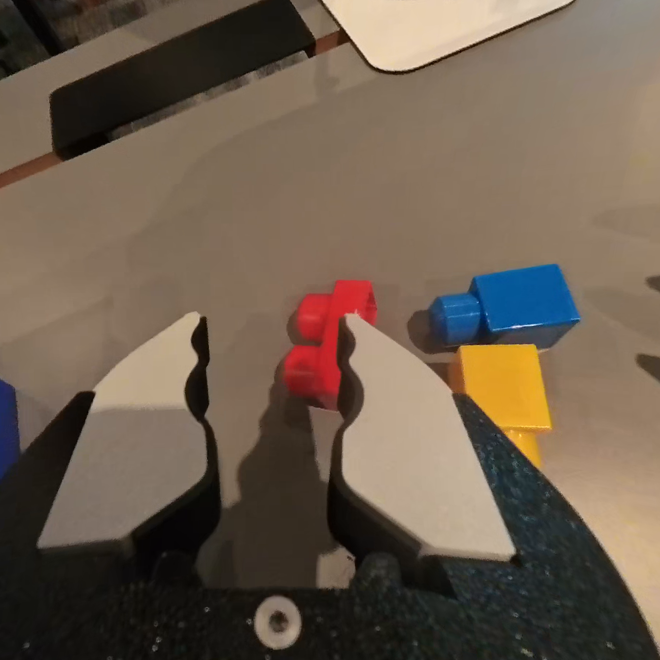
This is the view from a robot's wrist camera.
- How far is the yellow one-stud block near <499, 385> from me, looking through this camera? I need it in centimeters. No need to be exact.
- 18 centimeters.
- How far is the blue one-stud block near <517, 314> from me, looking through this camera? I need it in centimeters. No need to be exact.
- 20 centimeters.
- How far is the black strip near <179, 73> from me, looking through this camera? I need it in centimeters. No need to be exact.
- 36 centimeters.
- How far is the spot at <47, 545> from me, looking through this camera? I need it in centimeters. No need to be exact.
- 5 centimeters.
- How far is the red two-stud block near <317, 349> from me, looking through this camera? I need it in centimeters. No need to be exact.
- 20 centimeters.
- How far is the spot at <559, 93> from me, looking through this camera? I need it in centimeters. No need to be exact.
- 30 centimeters.
